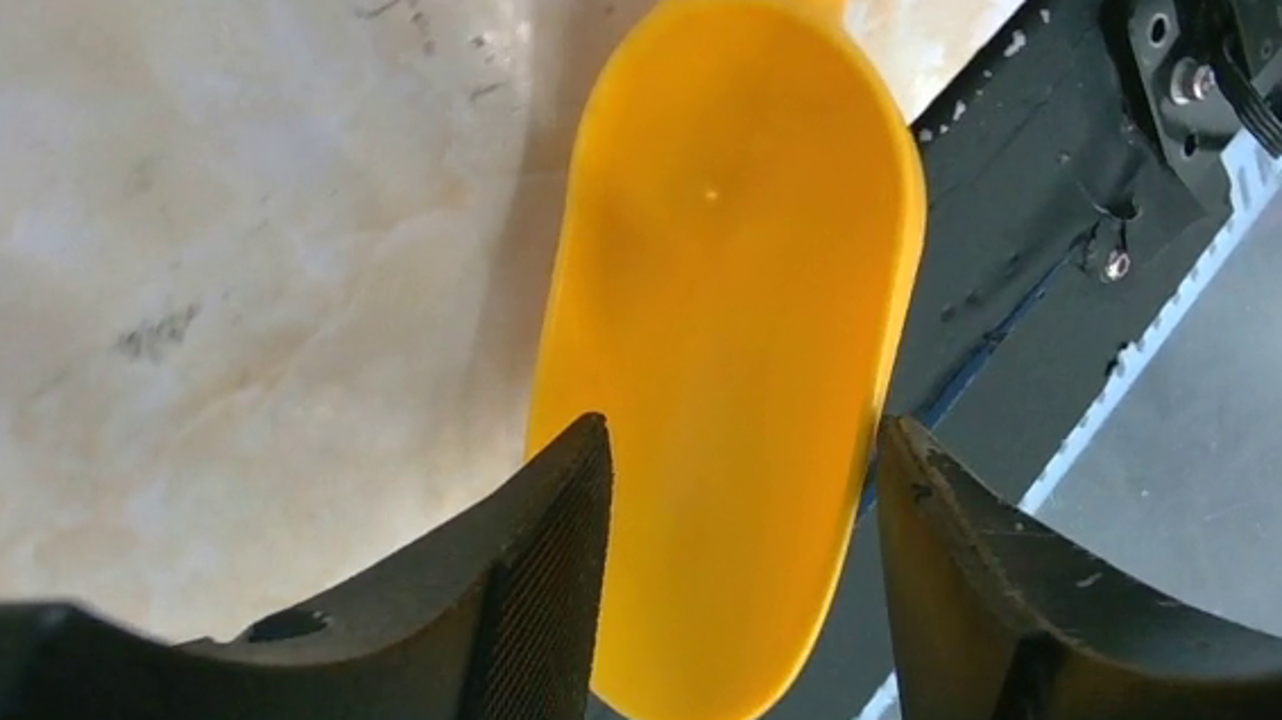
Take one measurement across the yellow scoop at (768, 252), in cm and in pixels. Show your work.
Physical size ≈ 5.9 cm
Opposite edges: (565, 218), (911, 276)
Size in the image = √((911 − 565)² + (276 − 218)²) = 351 px
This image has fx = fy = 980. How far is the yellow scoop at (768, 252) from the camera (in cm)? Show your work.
Depth = focal length × physical size ÷ size in the image = 980 × 5.9 ÷ 351 = 16.5 cm
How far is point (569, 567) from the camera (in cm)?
11.0
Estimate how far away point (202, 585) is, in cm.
15.8
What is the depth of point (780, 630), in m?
0.156
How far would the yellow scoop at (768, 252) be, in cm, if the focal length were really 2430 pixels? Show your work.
Depth = focal length × physical size ÷ size in the image = 2430 × 5.9 ÷ 351 = 40.8 cm
